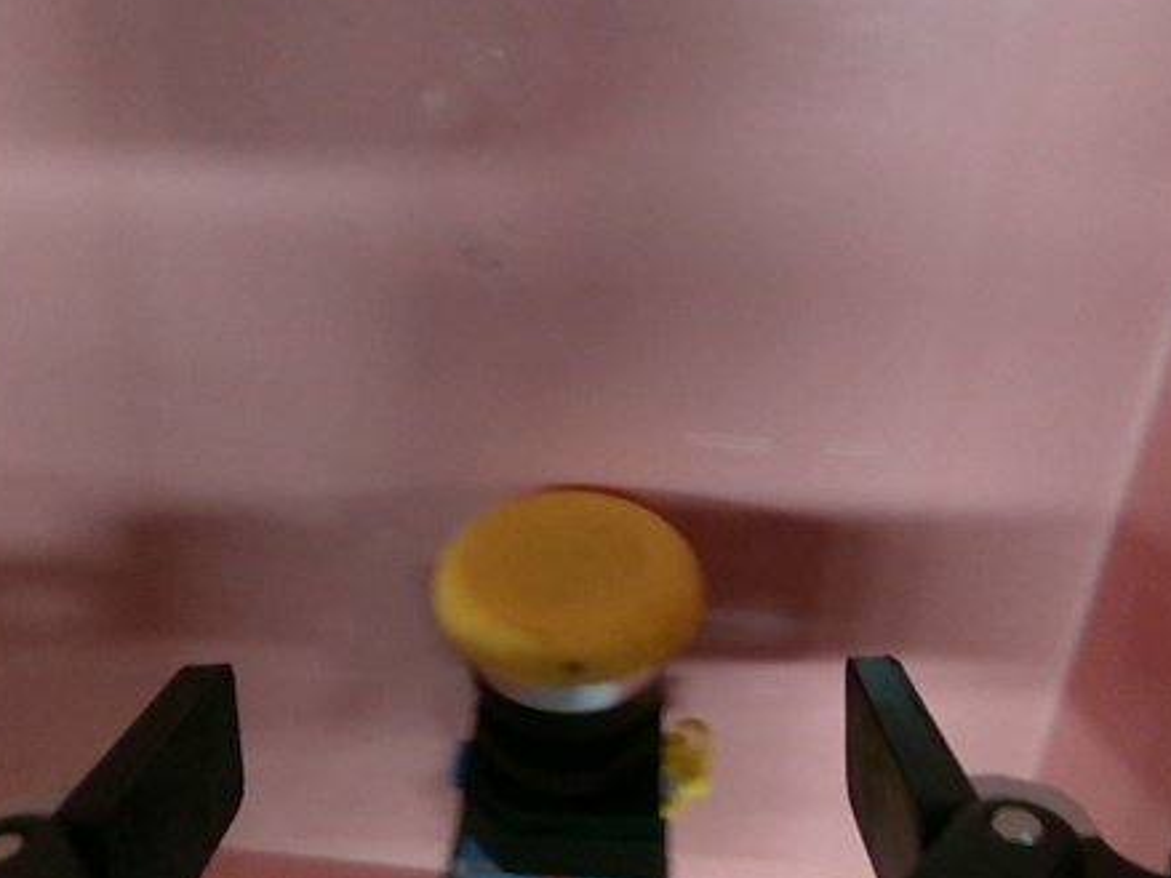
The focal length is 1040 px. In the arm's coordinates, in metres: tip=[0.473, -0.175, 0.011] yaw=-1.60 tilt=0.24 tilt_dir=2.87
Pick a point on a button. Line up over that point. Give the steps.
Button: pixel (564, 596)
Where the gripper would land: (544, 679)
Gap right in the picture: about 0.003 m
Gap up in the picture: about 0.019 m
Picture right, in the arm's axes = (cos(yaw), sin(yaw)) = (cos(-1.60), sin(-1.60)) = (-0.029, -1.000)
Picture up, in the arm's axes = (-sin(yaw), cos(yaw)) = (1.000, -0.029)
Move = gap right * picture right + gap up * picture up = 0.003 * (-0.029, -1.000) + 0.019 * (1.000, -0.029) = (0.019, -0.004) m
Target = tip + move = (0.473, -0.175) + (0.019, -0.004) = (0.492, -0.179) m
Distance to move = sqrt(0.019^2 + (-0.004)^2) = 0.019 m
Lined up before the move (within 0.02 m)? 0.019 < 0.02, so yes
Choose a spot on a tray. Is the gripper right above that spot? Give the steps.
Tray: pixel (556, 142)
Where the gripper would land: (544, 679)
Gap right in the picture: about 0.003 m
Gap up in the picture: about 0.083 m
Picture right, in the arm's axes = (cos(yaw), sin(yaw)) = (cos(-1.60), sin(-1.60)) = (-0.029, -1.000)
Picture up, in the arm's axes = (-sin(yaw), cos(yaw)) = (1.000, -0.029)
Move = gap right * picture right + gap up * picture up = 0.003 * (-0.029, -1.000) + 0.083 * (1.000, -0.029) = (0.083, -0.005) m
Target = tip + move = (0.473, -0.175) + (0.083, -0.005) = (0.556, -0.180) m
Distance to move = sqrt(0.083^2 + (-0.005)^2) = 0.083 m
Lined up (within 0.02 m)? 0.083 >= 0.02, so no
